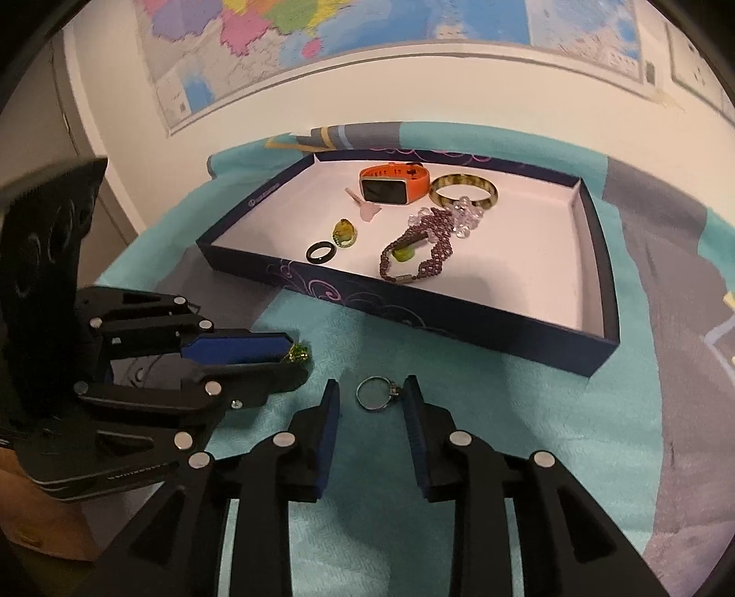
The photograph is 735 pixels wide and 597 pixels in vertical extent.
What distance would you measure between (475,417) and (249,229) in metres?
0.24

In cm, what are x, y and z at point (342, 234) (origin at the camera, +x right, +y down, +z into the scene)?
(-2.0, -6.2, 20.3)

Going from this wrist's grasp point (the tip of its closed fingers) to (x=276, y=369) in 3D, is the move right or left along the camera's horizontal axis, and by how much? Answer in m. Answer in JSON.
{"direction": "left", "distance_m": 0.045}

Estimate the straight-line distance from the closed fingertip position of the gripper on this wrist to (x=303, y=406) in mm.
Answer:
34

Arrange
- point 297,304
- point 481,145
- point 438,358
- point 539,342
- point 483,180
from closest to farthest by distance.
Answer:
point 539,342 → point 438,358 → point 297,304 → point 483,180 → point 481,145

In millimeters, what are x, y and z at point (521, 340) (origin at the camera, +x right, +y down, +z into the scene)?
(70, 10, 116)

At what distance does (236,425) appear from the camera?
0.432ft

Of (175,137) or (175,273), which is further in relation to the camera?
(175,137)

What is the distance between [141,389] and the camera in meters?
0.08

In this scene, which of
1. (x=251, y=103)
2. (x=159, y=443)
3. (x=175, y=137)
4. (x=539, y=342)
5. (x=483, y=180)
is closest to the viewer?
(x=159, y=443)

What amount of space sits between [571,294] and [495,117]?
0.781 ft

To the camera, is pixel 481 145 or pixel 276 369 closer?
pixel 276 369

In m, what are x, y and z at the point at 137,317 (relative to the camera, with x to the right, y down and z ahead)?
(-0.124, 0.000, 0.114)

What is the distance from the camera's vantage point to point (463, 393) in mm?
123

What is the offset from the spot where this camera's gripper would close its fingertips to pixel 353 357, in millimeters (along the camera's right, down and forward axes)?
(-9, -16, 17)

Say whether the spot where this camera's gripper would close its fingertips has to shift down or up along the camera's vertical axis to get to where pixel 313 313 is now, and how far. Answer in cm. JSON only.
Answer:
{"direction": "up", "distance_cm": 3.9}

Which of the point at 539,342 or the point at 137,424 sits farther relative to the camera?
the point at 539,342

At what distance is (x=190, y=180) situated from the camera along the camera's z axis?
59.2 cm

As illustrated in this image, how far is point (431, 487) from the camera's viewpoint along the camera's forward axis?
0.06 m

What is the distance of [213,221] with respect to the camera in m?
0.30

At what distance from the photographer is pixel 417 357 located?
0.14 meters

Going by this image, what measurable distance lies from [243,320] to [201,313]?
0.05 m

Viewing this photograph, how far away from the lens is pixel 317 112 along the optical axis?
0.33m

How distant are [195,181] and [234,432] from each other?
0.74 metres

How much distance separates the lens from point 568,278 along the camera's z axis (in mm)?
151

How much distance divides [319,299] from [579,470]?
0.17 metres

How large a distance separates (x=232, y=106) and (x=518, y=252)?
53.1 centimetres
